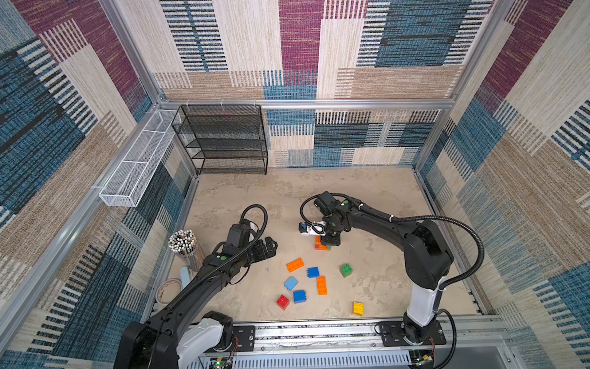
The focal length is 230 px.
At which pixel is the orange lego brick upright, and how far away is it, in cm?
(321, 287), 85.0 cm
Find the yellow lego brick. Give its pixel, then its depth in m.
(359, 309), 0.771 m
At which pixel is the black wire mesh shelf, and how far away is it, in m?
(218, 139), 1.119 m
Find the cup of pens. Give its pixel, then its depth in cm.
(183, 243), 76.5 cm
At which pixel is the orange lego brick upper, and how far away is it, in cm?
(298, 263), 90.0 cm
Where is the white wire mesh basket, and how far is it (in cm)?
(130, 179), 73.1 cm
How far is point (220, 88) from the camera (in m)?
0.924
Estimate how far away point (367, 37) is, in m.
0.789
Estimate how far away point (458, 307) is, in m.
0.814
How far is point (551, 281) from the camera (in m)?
0.616
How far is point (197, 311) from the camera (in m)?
0.499
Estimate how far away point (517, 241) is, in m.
0.708
